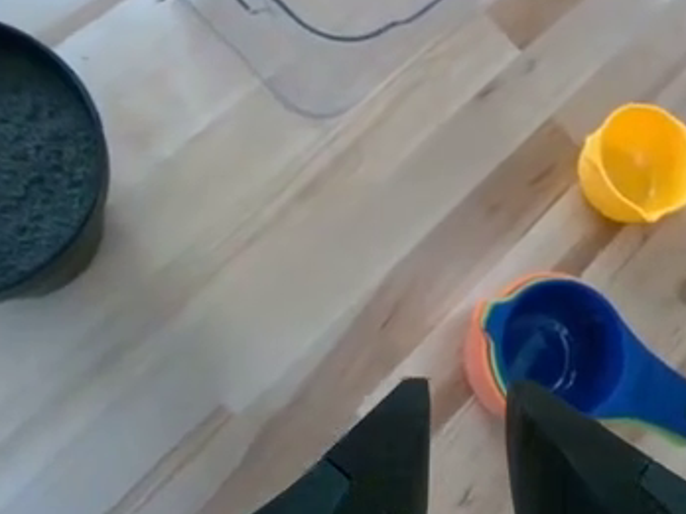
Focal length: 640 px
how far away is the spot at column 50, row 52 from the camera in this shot About 11.0 in
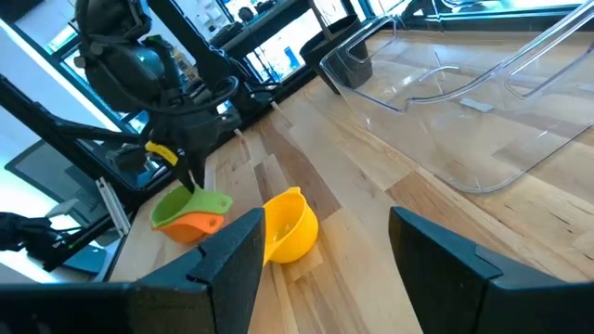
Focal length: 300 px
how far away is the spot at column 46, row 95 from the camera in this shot About 104.7 in
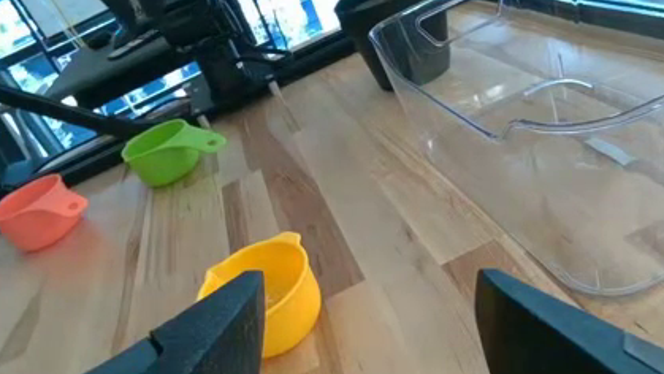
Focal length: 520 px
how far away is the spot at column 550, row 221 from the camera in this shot About 12.2 in
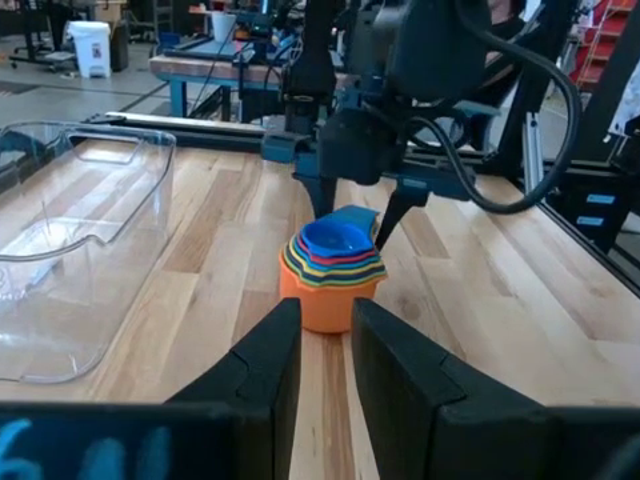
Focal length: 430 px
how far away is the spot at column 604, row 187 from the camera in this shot About 30.8 in
